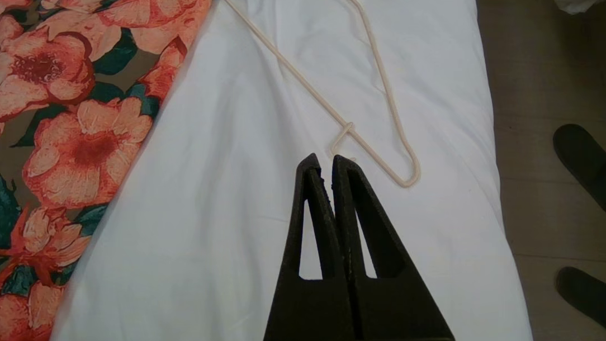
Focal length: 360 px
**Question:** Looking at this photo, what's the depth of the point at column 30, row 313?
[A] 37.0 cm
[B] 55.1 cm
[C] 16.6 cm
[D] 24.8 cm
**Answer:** D

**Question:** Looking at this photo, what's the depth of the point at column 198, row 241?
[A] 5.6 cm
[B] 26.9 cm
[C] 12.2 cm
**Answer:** B

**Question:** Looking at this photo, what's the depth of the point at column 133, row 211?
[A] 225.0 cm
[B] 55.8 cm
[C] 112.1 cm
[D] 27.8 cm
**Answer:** D

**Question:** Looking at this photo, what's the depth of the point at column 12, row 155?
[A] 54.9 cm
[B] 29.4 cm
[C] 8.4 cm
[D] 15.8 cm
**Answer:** B

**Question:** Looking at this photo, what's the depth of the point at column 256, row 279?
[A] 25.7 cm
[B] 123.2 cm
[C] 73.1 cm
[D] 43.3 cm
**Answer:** A

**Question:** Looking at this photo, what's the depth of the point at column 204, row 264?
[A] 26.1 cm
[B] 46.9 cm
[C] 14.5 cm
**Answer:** A

